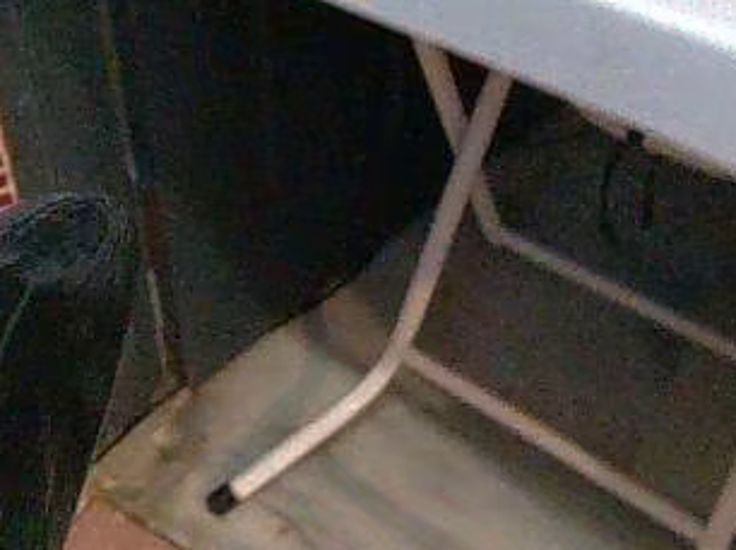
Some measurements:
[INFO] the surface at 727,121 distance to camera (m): 0.276
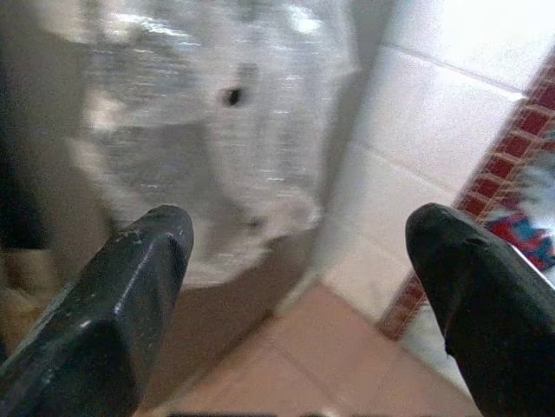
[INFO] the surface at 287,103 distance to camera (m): 0.411
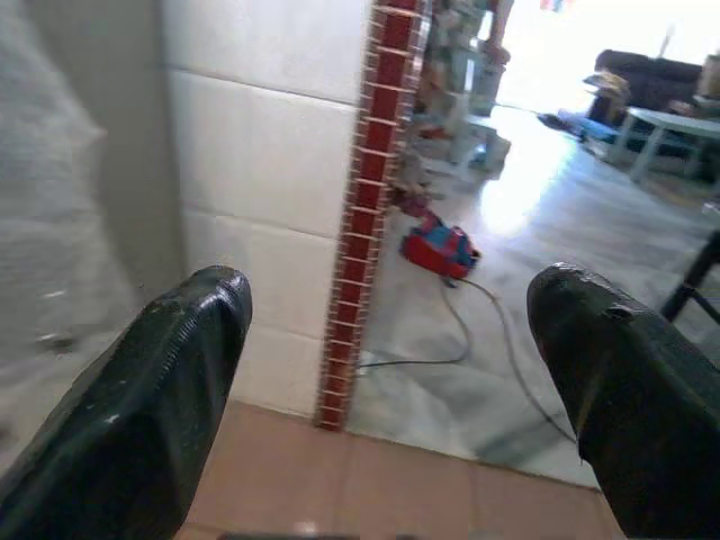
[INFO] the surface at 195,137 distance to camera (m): 0.724
